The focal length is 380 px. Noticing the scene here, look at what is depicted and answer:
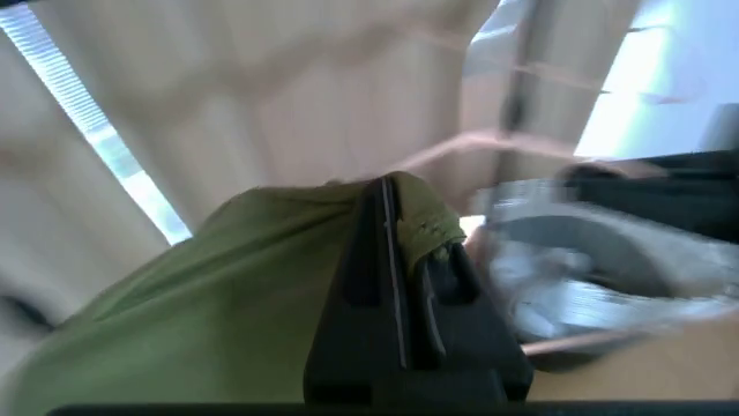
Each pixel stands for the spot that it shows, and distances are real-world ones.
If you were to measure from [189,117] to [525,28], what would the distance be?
0.791 metres

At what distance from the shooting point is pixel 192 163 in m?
0.725

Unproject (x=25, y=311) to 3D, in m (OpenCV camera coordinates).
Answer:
(-0.622, 0.196, 0.693)

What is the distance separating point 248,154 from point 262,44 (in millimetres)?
211

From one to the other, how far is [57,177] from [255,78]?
1.181 feet

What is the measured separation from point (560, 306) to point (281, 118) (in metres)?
0.674

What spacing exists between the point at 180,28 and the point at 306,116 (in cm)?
27.2

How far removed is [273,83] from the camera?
0.694 meters

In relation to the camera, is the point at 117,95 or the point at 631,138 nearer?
the point at 117,95

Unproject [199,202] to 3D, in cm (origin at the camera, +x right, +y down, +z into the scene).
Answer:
(-34.3, -0.6, 78.6)

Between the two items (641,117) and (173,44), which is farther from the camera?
(641,117)

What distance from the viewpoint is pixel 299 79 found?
69.4cm

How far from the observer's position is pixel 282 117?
0.749 metres

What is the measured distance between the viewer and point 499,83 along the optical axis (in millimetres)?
990

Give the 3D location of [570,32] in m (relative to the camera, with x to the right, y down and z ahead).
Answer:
(0.548, -0.458, 1.000)

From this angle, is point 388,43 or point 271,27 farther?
point 388,43

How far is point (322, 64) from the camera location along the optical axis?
71.6 centimetres

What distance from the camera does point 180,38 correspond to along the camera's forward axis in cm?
54.5

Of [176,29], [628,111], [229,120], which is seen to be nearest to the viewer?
[176,29]

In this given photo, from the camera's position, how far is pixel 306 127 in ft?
2.548

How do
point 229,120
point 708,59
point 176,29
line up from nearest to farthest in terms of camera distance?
1. point 176,29
2. point 229,120
3. point 708,59

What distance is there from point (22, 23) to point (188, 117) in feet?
0.750

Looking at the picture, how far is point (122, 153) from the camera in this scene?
0.616 m
